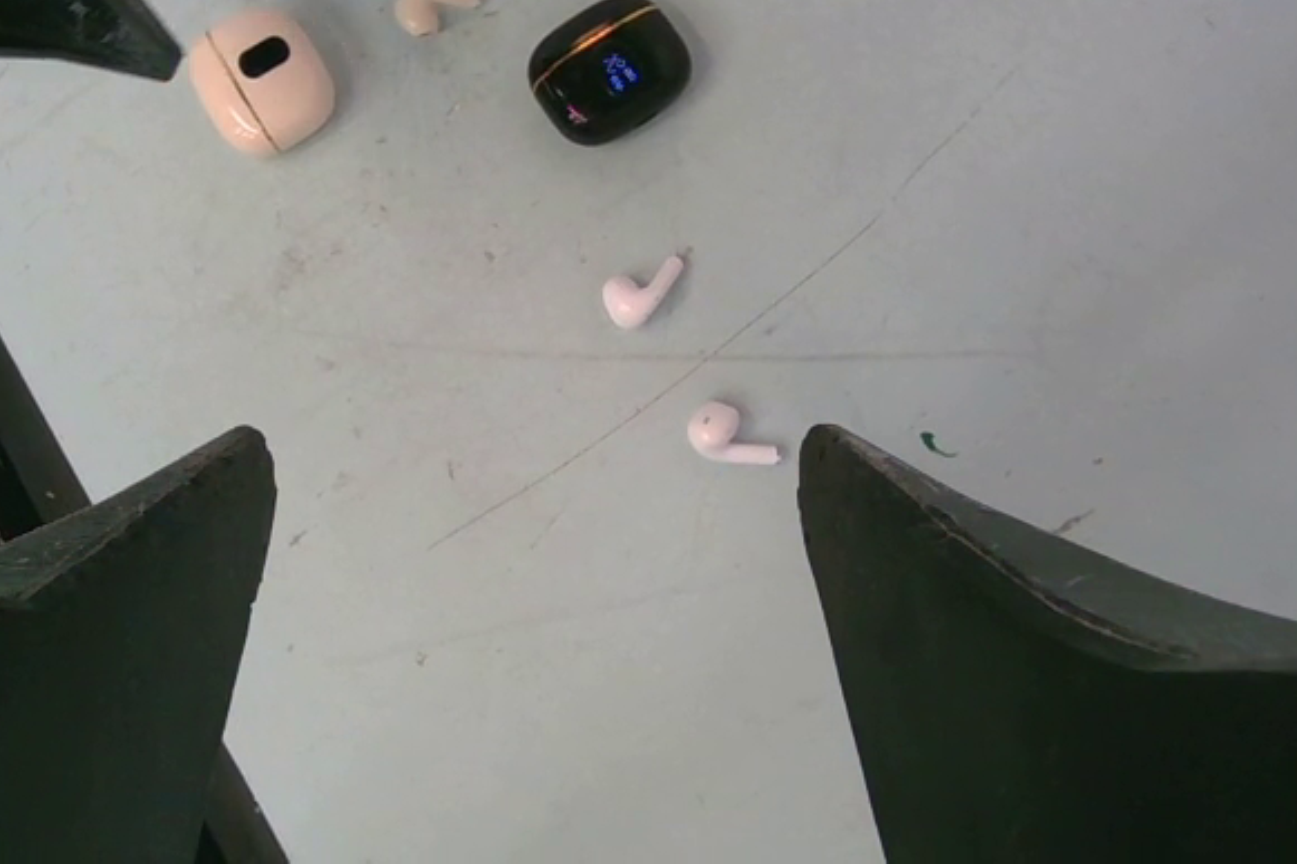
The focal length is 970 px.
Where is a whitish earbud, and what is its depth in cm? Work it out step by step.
Location: (713, 423)
Edge pixels: (697, 412), (750, 462)
Size in the image = sqrt((750 - 697)^2 + (462 - 412)^2) = 73 px
True size ≈ 2.4 cm
Distance = focal length * true size / size in the image = 970 * 2.4 / 73 = 31.9 cm
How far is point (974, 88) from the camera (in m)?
0.335
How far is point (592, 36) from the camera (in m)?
0.328
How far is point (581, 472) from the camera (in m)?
0.324
